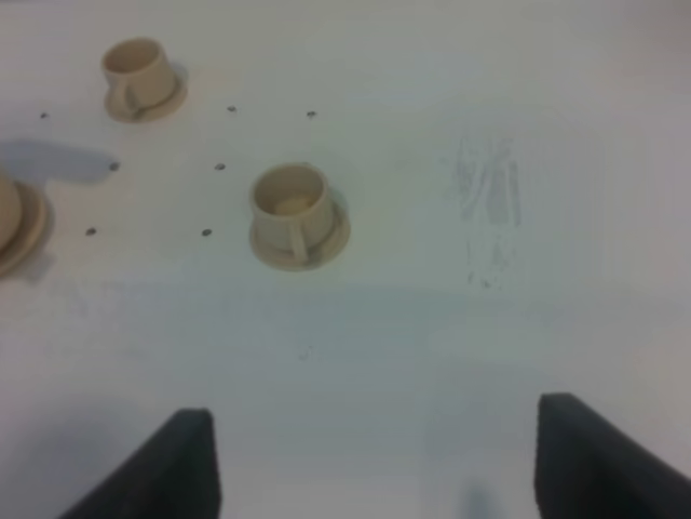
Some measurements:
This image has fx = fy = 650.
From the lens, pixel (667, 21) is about 585 mm away.
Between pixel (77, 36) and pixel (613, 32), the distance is 513 mm.
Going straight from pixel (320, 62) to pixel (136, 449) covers 377 mm.
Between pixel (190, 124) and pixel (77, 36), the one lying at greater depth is pixel (77, 36).
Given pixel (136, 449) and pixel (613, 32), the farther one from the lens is pixel (613, 32).
